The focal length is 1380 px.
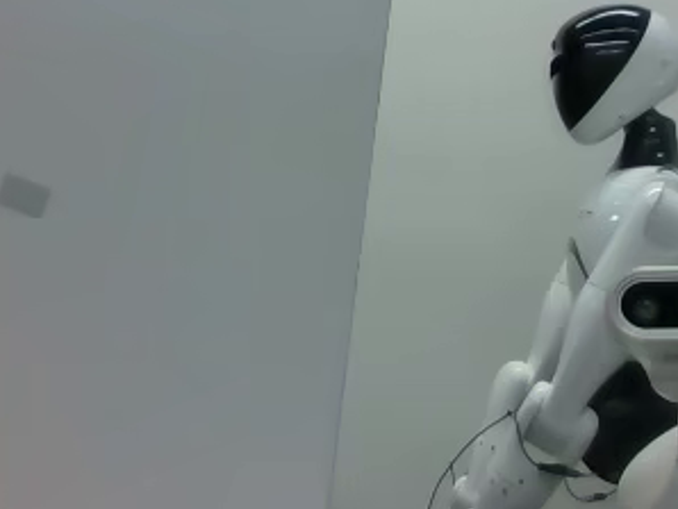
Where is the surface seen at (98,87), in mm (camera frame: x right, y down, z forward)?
(-141, -99, 805)

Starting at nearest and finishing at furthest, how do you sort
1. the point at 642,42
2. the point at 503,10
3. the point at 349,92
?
the point at 349,92 → the point at 642,42 → the point at 503,10

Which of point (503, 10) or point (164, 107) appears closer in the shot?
point (164, 107)

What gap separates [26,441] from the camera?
2.658 ft

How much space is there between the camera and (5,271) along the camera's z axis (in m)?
0.81

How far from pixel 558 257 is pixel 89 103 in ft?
6.06

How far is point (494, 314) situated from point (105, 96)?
183.6 cm

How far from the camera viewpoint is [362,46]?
795 mm

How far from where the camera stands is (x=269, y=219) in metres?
0.80

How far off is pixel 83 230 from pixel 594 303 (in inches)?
45.77

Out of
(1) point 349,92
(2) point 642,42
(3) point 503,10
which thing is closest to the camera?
(1) point 349,92

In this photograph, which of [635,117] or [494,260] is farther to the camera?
[494,260]

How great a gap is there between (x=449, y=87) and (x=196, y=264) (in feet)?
5.97

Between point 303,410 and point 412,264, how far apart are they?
1.79 m

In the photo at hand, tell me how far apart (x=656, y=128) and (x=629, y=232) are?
0.25m

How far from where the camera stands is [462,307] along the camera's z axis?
258.3 centimetres

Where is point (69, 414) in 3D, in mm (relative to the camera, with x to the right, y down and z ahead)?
(-158, 94, 809)

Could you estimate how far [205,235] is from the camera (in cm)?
80.3

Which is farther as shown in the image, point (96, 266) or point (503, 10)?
point (503, 10)

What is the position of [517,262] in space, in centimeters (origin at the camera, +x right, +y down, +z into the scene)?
(32.6, 1.4, 257.6)

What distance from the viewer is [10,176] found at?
0.81 metres

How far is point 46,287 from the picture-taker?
809 millimetres

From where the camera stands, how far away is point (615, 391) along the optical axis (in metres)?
1.96
